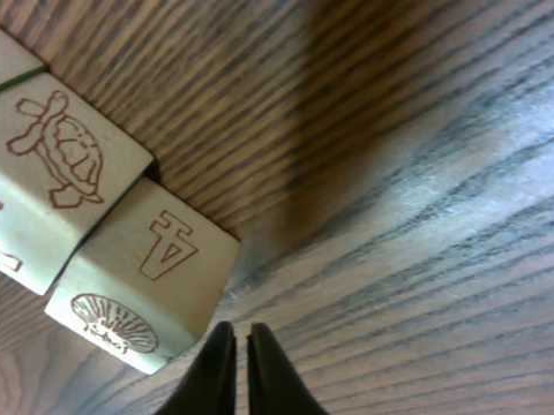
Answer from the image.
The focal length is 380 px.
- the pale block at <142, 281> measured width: 2.9 cm
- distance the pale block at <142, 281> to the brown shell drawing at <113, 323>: 1.3 cm
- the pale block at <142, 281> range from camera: 7.4 cm
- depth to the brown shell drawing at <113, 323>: 7.9 cm
